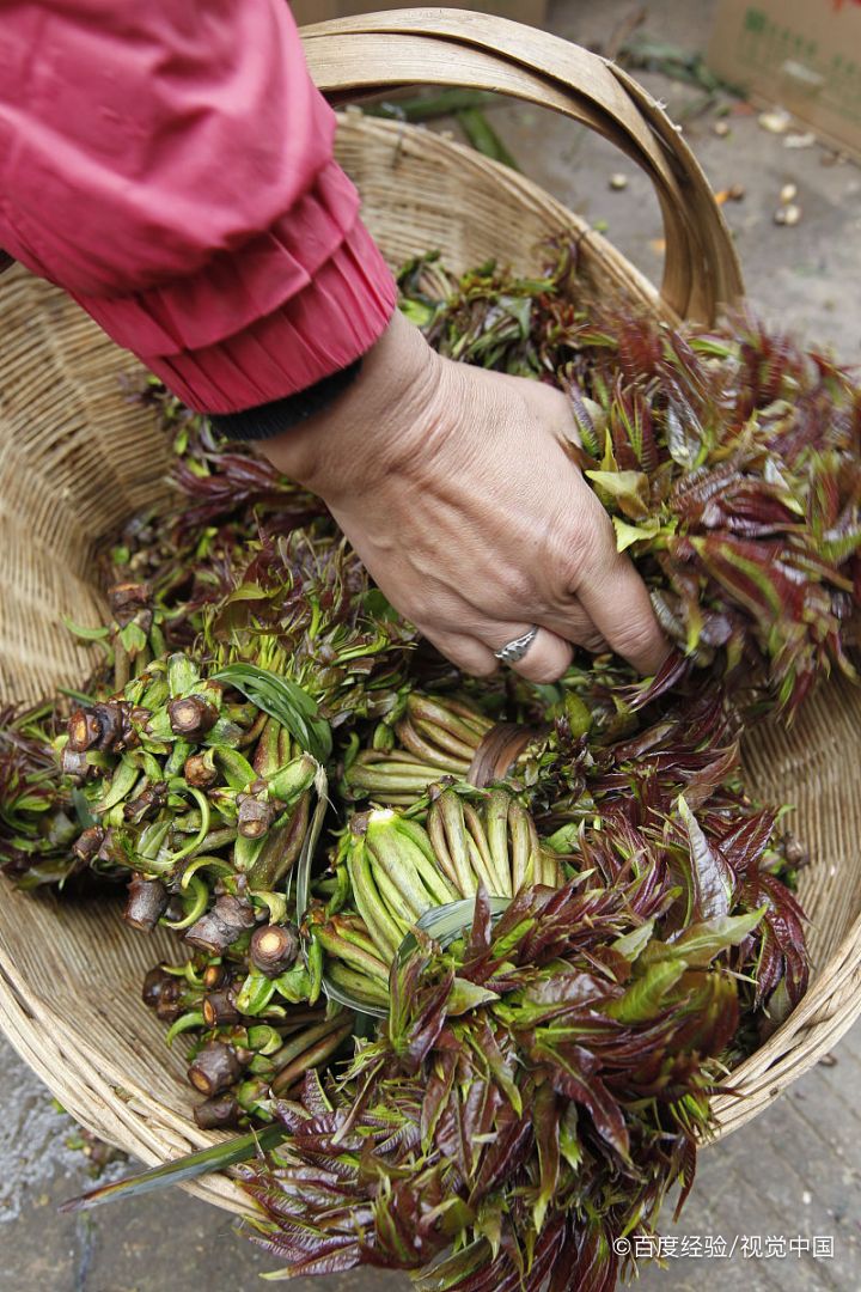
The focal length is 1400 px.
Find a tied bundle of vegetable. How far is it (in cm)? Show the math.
Position in the image: (516, 1096)
Edges: (291, 1274), (759, 914)
Size in pixels = sqrt((759 - 291)**2 + (1274 - 914)**2) = 590 px
Real size ~ 22.7 cm
Depth = focal length * real size / size in pixels = 1400 * 22.7 / 590 = 53.9 cm
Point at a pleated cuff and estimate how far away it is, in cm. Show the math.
Position in the image: (292, 336)
Edges: (183, 401), (390, 276)
Size in pixels = sqrt((390 - 183)**2 + (401 - 276)**2) = 242 px
Real size ~ 9.1 cm
Depth = focal length * real size / size in pixels = 1400 * 9.1 / 242 = 52.6 cm
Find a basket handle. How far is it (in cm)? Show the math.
Position in the image: (547, 86)
Edges: (313, 25), (740, 269)
Size in pixels = sqrt((740 - 313)**2 + (269 - 25)**2) = 492 px
Real size ~ 23.2 cm
Depth = focal length * real size / size in pixels = 1400 * 23.2 / 492 = 66.0 cm
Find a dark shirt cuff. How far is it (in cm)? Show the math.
Position in the image: (285, 408)
Edges: (220, 434), (358, 373)
Size in pixels = sqrt((358 - 220)**2 + (434 - 373)**2) = 151 px
Real size ~ 6.0 cm
Depth = focal length * real size / size in pixels = 1400 * 6.0 / 151 = 55.6 cm
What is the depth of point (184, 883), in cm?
60.3
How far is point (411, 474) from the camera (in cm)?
59.7
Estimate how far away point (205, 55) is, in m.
0.47
